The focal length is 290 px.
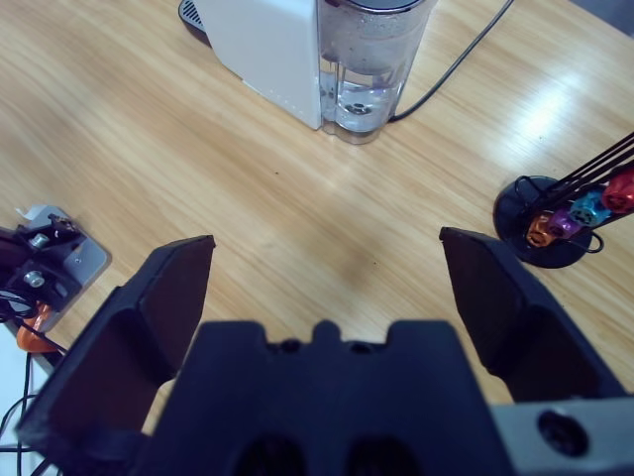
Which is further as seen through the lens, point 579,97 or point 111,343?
point 579,97

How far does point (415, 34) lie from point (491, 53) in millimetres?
237

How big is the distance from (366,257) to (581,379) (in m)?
0.276

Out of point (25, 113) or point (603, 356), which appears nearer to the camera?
point (603, 356)

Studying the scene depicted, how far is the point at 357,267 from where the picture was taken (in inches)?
13.02

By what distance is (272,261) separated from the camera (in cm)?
33.3

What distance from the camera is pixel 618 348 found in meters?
0.307

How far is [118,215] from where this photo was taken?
1.137 feet

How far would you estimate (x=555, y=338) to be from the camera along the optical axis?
66 mm

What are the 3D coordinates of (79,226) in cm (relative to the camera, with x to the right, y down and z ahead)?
(-29.0, -3.0, 34.4)

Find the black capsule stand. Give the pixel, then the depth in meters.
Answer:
(510, 215), 0.336 meters

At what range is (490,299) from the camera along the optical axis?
85 millimetres

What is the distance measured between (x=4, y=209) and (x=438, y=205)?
1.742ft

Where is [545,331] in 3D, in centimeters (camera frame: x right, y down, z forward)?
(5.2, 1.9, 6.9)

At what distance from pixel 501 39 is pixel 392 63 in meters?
0.274

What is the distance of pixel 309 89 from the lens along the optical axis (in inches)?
12.14

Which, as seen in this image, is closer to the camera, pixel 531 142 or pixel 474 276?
pixel 474 276

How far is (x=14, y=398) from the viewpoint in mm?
300
